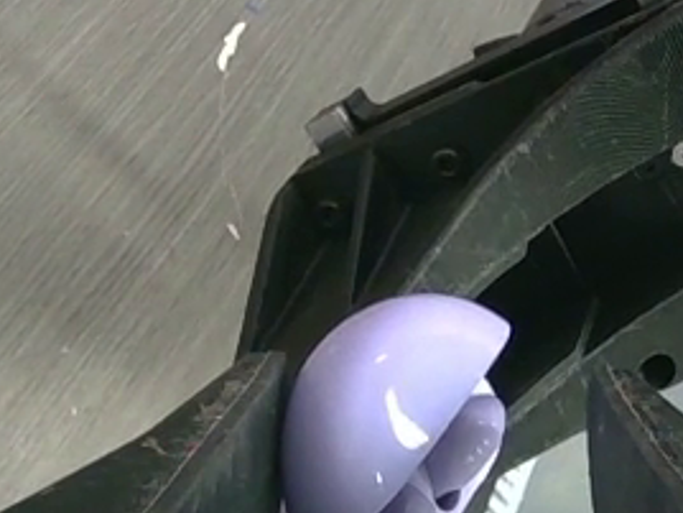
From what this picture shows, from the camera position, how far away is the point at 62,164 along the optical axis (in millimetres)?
412

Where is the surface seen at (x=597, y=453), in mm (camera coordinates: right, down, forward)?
(34, 26, 130)

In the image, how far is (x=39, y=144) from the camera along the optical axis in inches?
16.02

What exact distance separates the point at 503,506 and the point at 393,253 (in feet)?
1.254

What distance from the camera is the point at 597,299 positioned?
0.203 m

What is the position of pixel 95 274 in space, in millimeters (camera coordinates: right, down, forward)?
(-97, 7, 411)

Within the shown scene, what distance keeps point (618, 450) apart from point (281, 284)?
101 mm

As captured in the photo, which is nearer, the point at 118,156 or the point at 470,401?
the point at 470,401

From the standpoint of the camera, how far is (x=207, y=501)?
9.9cm

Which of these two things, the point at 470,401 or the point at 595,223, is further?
the point at 595,223

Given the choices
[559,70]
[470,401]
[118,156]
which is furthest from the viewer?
[118,156]

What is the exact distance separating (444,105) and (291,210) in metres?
0.040

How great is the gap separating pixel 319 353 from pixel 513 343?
0.077 m

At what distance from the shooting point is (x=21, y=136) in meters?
0.403

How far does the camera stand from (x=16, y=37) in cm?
41.0

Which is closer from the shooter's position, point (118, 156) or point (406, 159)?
point (406, 159)

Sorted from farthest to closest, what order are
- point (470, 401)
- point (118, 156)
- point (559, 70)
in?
point (118, 156) > point (559, 70) > point (470, 401)

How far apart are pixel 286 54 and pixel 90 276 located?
16.2 cm

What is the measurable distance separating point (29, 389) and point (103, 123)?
0.114 meters

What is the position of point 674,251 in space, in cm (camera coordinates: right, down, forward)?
(6.9, -0.1, 20.0)

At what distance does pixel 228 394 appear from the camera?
125 mm

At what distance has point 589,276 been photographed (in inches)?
8.26

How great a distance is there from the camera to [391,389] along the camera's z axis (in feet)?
0.433
